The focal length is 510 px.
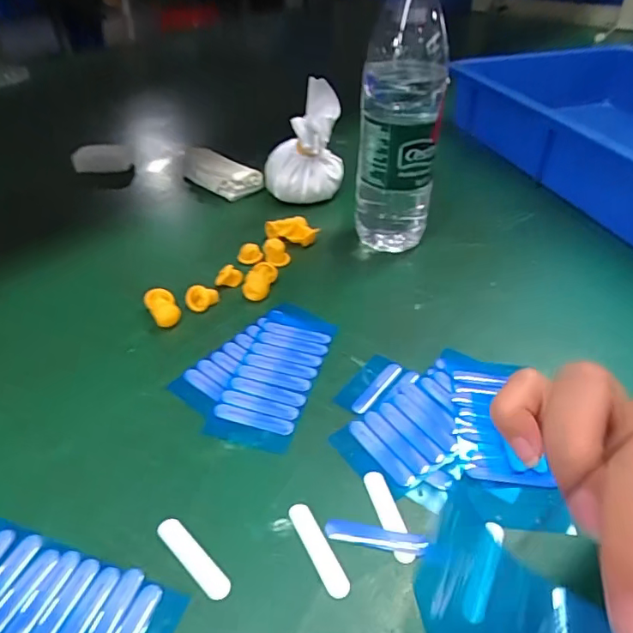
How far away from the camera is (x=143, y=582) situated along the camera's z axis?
0.801 ft

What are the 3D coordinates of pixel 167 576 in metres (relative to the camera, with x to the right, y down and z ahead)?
(-0.072, 0.127, 0.247)

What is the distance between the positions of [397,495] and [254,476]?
0.08m

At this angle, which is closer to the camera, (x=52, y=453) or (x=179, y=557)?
(x=179, y=557)

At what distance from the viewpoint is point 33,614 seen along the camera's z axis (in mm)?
233

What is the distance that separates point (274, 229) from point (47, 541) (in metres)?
0.30

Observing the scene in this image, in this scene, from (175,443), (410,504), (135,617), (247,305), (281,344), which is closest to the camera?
(135,617)

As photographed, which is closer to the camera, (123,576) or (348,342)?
(123,576)

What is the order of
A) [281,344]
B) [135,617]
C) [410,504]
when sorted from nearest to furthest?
[135,617], [410,504], [281,344]

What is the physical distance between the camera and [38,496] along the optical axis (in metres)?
0.28

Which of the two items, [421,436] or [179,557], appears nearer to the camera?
[179,557]

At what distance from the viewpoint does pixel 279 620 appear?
0.23 meters

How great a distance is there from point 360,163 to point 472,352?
182 mm

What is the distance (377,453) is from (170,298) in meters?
0.20

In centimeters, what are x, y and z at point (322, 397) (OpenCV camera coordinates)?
(0.4, 5.3, 33.1)

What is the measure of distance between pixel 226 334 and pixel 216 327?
0.01 metres

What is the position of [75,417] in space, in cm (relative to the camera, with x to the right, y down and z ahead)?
(-15.4, 6.4, 32.3)

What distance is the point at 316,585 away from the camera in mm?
243

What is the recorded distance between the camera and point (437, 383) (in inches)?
13.17

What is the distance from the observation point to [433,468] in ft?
0.95

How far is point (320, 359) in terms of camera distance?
35.5 centimetres

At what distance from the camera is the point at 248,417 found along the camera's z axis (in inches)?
12.56

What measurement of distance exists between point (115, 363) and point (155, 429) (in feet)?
0.24
